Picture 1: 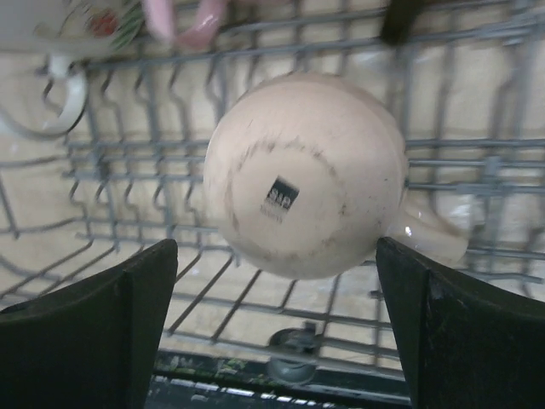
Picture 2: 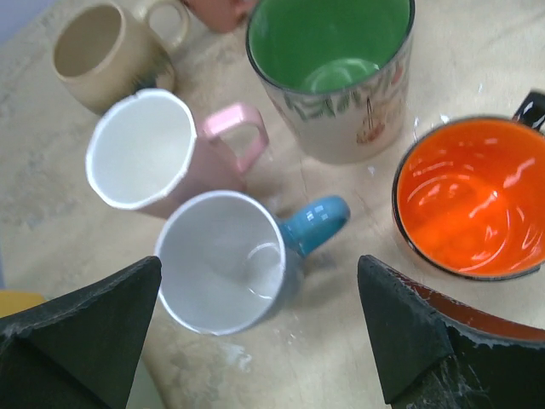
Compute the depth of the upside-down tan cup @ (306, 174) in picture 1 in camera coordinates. 127 mm
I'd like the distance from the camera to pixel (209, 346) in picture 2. 284 mm
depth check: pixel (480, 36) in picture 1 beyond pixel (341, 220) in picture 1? Yes
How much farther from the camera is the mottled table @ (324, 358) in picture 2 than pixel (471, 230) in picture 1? 40 mm
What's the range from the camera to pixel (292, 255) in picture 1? 140 mm
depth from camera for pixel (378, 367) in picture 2 120 mm
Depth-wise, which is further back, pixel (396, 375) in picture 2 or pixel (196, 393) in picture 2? Pixel (196, 393) in picture 2
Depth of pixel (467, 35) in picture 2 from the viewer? 279 mm
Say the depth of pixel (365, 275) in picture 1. 249 mm
